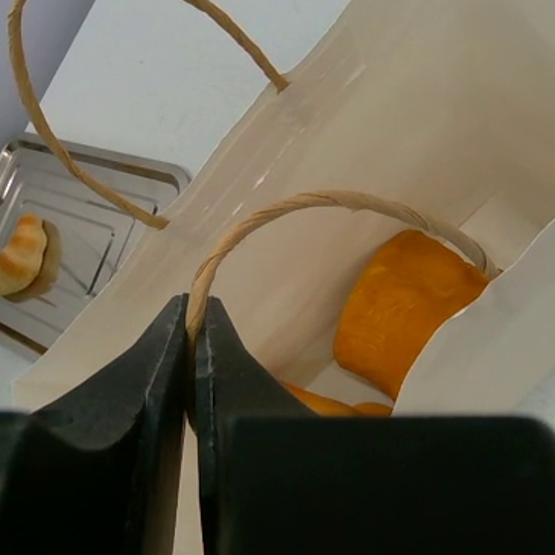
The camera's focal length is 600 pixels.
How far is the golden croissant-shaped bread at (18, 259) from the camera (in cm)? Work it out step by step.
Physical size ≈ 5.2 cm
Endpoints: (3, 247), (37, 275)
Apparent size = √((37 - 3)² + (275 - 247)²) = 44 px
Depth = focal length × physical size / apparent size = 600 × 5.2 / 44 = 70.9 cm
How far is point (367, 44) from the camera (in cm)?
26.3
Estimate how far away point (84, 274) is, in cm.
68.7
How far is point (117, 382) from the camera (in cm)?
8.9
